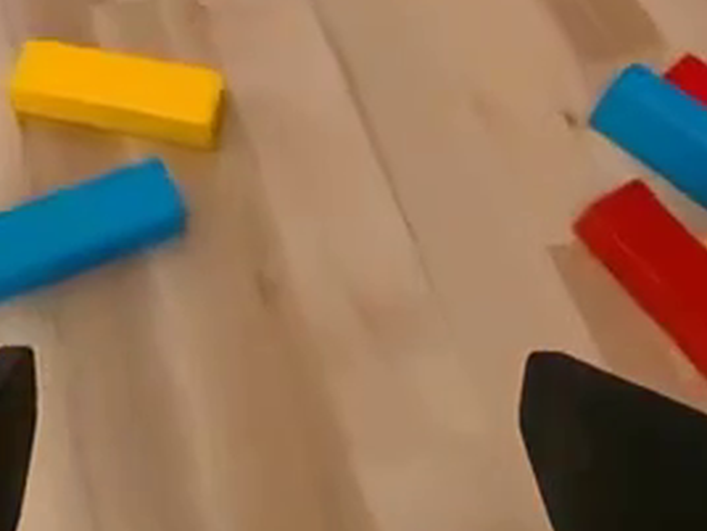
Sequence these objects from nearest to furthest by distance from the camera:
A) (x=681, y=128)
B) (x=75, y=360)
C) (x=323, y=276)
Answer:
(x=75, y=360) < (x=323, y=276) < (x=681, y=128)

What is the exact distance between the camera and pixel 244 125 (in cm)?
31.0

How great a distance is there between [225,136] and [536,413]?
21.9 centimetres

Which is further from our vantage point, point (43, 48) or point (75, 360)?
point (43, 48)

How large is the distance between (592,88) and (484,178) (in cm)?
6.5

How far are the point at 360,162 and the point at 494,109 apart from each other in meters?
0.06

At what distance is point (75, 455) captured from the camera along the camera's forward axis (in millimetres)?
241

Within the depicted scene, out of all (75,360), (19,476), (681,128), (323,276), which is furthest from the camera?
(681,128)

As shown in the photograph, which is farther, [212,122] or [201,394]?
[212,122]

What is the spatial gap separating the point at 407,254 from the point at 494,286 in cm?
3.0

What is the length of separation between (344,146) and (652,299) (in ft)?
0.37

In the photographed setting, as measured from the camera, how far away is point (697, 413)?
0.09 meters

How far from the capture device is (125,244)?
267mm

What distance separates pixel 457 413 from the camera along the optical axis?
0.27 meters

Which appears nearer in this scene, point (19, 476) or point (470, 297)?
point (19, 476)

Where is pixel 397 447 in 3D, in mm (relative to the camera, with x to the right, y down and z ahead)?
(11, 54, 261)

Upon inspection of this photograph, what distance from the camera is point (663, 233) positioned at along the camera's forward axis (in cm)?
29.7

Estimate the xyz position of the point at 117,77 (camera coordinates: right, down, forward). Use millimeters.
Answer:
(-84, -66, 292)

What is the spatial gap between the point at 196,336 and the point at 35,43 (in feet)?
0.41

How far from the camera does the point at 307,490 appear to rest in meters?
0.25

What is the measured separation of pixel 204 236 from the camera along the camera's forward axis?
0.934 ft

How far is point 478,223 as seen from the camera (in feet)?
1.00

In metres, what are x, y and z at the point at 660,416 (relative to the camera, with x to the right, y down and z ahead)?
(0.029, 0.015, 0.090)
